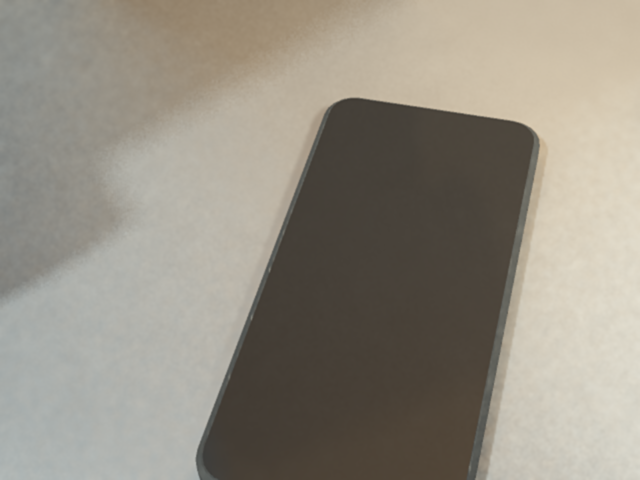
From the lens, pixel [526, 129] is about 34.1 cm away.
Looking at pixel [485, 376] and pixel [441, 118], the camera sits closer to pixel [485, 376].
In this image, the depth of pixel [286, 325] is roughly 29.7 cm.
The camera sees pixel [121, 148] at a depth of 35.6 cm.
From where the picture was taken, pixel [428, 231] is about 31.6 cm away.
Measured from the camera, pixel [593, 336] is 30.0 cm away.
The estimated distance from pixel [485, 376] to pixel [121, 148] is 14.8 cm.
